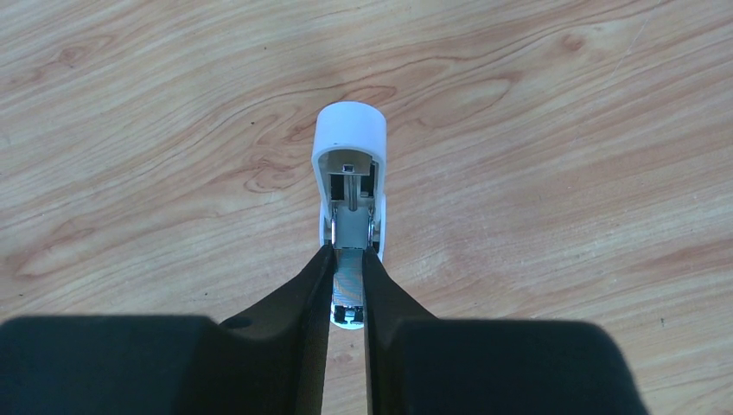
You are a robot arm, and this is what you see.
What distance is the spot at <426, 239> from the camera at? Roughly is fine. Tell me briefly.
Somewhere near 178 mm.
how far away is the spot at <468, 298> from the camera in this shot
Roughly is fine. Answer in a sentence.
That's 182 mm.
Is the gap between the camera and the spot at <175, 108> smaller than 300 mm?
yes
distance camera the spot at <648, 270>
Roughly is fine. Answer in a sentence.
I'd estimate 178 mm.
